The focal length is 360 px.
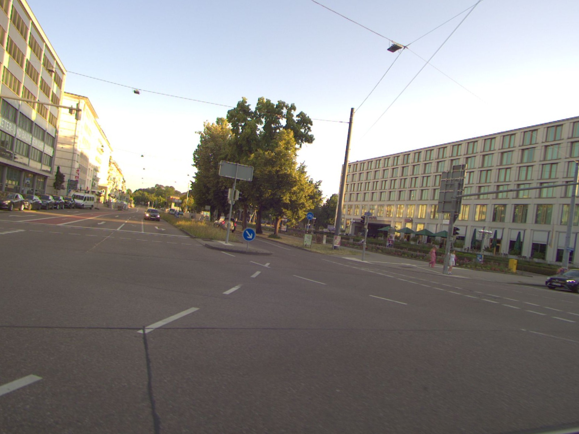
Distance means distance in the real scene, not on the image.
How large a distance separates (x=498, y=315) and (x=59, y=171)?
86314 millimetres

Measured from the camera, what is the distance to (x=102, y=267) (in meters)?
8.36

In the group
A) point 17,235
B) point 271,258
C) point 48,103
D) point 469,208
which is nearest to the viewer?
point 17,235

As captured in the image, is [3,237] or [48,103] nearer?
[3,237]

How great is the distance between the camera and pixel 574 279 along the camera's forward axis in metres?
22.4

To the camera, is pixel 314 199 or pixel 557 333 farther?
pixel 314 199

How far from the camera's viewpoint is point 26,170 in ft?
172

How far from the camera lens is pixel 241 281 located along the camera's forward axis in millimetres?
8843

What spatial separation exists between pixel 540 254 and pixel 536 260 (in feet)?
3.90

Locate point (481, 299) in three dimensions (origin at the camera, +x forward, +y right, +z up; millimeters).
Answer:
(11392, 6170, -2555)

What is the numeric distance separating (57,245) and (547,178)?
66.7 meters

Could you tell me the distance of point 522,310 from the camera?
1018cm

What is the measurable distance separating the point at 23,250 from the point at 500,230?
227 feet

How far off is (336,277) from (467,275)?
17.3 m

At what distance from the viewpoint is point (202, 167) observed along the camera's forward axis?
65.8 m

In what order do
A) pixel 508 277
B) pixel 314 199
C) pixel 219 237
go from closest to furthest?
1. pixel 219 237
2. pixel 508 277
3. pixel 314 199

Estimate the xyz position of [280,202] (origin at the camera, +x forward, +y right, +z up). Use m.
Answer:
(36.48, -0.89, 1.43)

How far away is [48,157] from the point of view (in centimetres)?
6141

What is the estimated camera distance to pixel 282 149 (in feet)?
116

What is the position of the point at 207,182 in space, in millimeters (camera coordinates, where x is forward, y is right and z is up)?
(65556, -15026, 6100)

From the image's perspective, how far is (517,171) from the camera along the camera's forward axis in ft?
202

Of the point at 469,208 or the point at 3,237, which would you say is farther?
the point at 469,208

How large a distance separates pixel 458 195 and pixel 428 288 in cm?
1331
